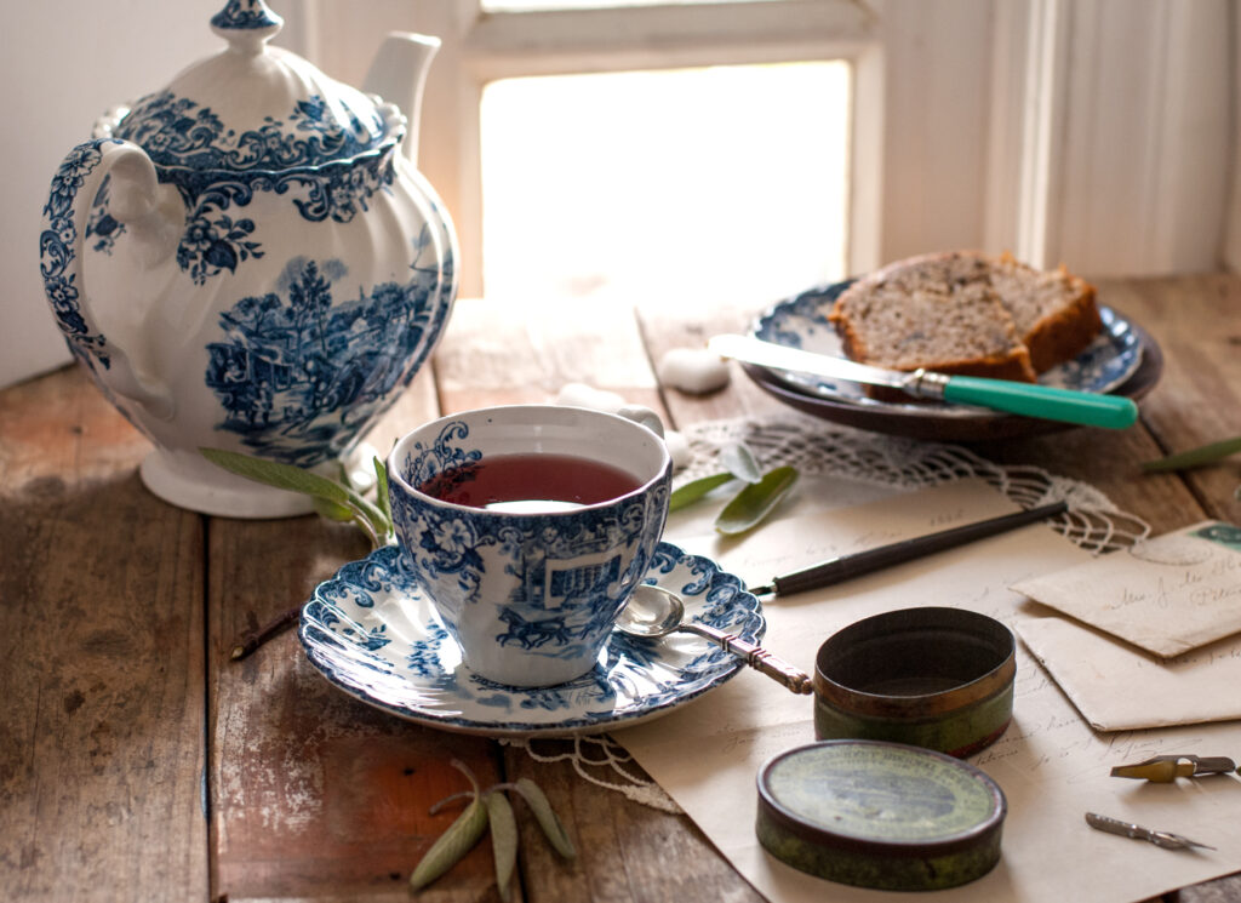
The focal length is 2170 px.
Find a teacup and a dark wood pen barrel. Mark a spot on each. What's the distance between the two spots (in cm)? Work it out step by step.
Teacup: pixel (529, 531), depth: about 64.7 cm
Dark wood pen barrel: pixel (907, 550), depth: about 78.2 cm
Difference in the image plane: about 13.1 cm
Depth difference = 78.2 - 64.7 = 13.5 cm
Total distance = sqrt(difference in the image plane^2 + depth difference^2) = sqrt(13.1^2 + 13.5^2) = 18.8 cm
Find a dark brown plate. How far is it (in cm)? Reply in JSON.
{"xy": [938, 422], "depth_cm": 83.6}
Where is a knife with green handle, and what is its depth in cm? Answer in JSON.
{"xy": [938, 383], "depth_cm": 85.4}
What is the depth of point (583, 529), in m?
0.650
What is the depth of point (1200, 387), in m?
0.947
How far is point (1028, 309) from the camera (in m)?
0.934
